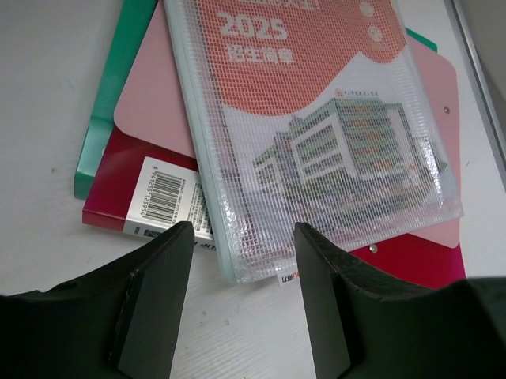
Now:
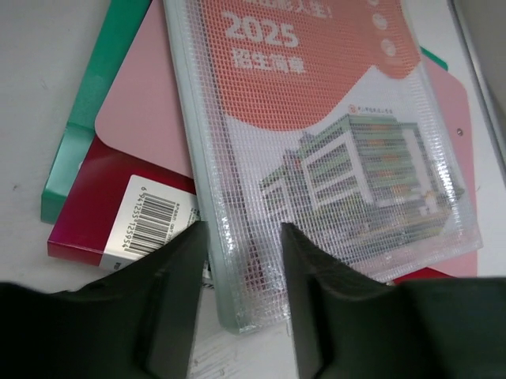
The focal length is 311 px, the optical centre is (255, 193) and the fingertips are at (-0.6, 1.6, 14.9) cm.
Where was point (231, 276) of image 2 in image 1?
[229, 237]
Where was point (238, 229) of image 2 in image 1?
[234, 200]
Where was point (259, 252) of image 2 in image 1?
[253, 218]
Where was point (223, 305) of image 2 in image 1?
[223, 261]
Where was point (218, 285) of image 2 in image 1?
[219, 245]
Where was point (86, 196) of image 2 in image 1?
[110, 175]
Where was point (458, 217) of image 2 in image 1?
[440, 188]
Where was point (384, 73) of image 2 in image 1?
[370, 58]
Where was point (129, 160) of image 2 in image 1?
[142, 145]
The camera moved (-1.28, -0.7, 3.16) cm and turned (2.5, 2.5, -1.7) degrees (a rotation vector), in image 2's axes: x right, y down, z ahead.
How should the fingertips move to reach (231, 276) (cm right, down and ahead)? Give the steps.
Match in image 1: (229, 237)
Lens distortion: small
Corrected for the turn = (229, 237) rotated by (-2.5, -2.5, 1.7) degrees = (214, 250)
Parallax in y = 250 − 276 = -26 px
Pixels from centre = 250 − 193 = 57 px
Depth = (focal length × move down − pixels from centre × move ahead) / parallax = (311 × (-0.7) − 57 × 3.16) / (-26) = (-217.7 − 180.12) / (-26) = -397.82 / (-26) = 15.3 cm
Right of the camera = (x − centre x) × depth / focal length = (231 − 255) × 15.3 / 311 = -1.2 cm
Down from the camera = (y − centre y) × depth / focal length = (276 − 193) × 15.3 / 311 = 4.1 cm
Offset = (right, down, depth) − fingertips = (-1.2, 4.1, 15.3) − (-0.6, 1.6, 14.9) = (-0.6, 2.5, 0.4) cm
Would closing now pinch that exact spot? no
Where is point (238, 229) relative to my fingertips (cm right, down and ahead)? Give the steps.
Match in image 1: (234, 200)
Lens distortion: small
Corrected for the turn = (234, 200) rotated by (-2.5, -2.5, 1.7) degrees = (220, 213)
Parallax in x = 220 − 238 = -18 px
Pixels from centre = 220 − 255 = -35 px
Depth = (focal length × move right − pixels from centre × move ahead) / parallax = (311 × (-1.28) − (-35) × 3.16) / (-18) = (-398.08 − (-110.6)) / (-18) = -287.48 / (-18) = 16.0 cm
Right of the camera = (x − centre x) × depth / focal length = (238 − 255) × 16.0 / 311 = -0.9 cm
Down from the camera = (y − centre y) × depth / focal length = (229 − 193) × 16.0 / 311 = 1.9 cm
Offset = (right, down, depth) − fingertips = (-0.9, 1.9, 16.0) − (-0.6, 1.6, 14.9) = (-0.3, 0.3, 1.1) cm
Would closing now pinch that exact spot? yes
